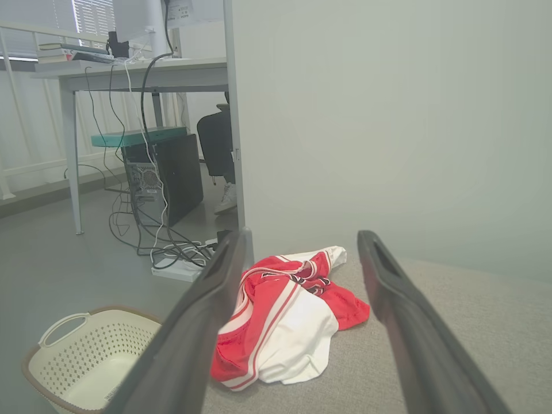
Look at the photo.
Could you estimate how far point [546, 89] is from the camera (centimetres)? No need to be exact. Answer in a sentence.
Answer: The estimated depth of point [546, 89] from the camera is 53 cm.
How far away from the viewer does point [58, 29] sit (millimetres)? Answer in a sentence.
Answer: The camera sees point [58, 29] at a depth of 2300 mm.
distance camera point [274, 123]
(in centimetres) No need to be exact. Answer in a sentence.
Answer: In camera coordinates, point [274, 123] has a depth of 83 cm.
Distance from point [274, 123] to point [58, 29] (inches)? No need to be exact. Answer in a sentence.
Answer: The real-world distance between point [58, 29] and point [274, 123] is approximately 98 in.
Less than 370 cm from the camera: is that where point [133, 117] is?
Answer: yes
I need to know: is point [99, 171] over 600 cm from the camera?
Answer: no
